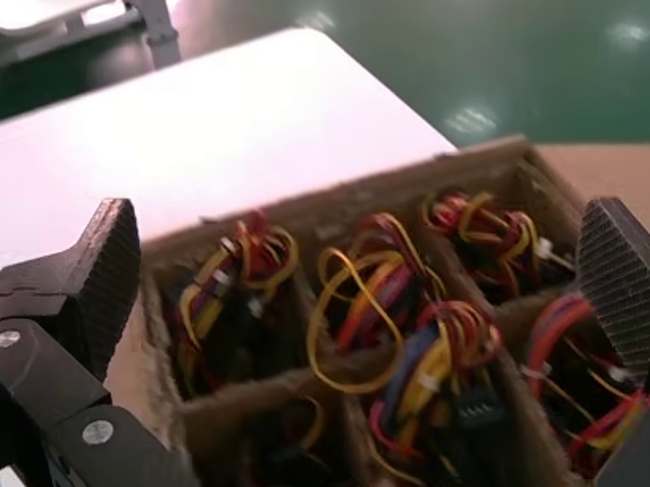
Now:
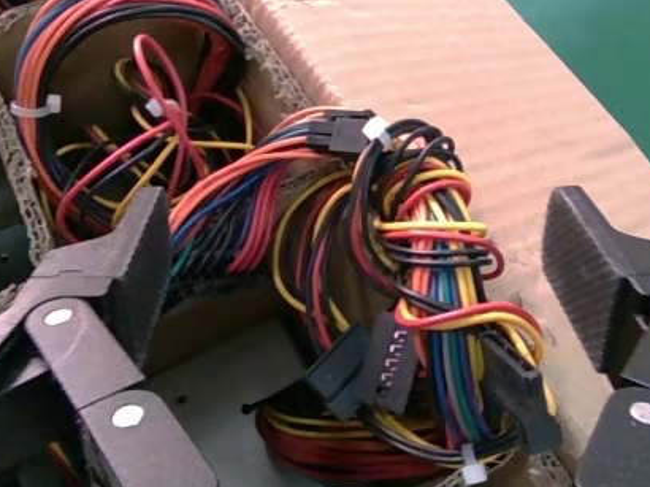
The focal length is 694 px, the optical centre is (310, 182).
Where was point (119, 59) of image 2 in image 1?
[581, 338]
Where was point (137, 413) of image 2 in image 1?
on the gripper
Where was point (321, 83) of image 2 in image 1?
out of view
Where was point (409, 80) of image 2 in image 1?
out of view
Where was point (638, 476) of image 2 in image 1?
on the gripper
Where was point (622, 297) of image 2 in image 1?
on the gripper
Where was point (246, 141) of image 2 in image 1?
out of view
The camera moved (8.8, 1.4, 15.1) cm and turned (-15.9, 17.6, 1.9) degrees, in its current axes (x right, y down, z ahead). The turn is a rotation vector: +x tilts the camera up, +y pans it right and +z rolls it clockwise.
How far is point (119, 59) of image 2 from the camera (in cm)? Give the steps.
Same point in image 1: (581, 338)
Lens distortion: small
Corrected for the turn = (581, 338) rotated by (15.9, -17.6, -1.9) degrees = (353, 133)
Parallax in x = 353 - 119 = 234 px
Pixels from centre = 353 - 310 = 43 px
Depth = (focal length × move right - pixels from centre × move ahead) / parallax = (694 × 8.8 - 43 × 15.1) / 234 = (6107.2 - 649.3) / 234 = 5457.9 / 234 = 23.3 cm
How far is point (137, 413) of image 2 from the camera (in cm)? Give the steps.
Same point in image 1: it moves with the camera, so can't triangulate
Estimated depth ≈ 8.4 cm
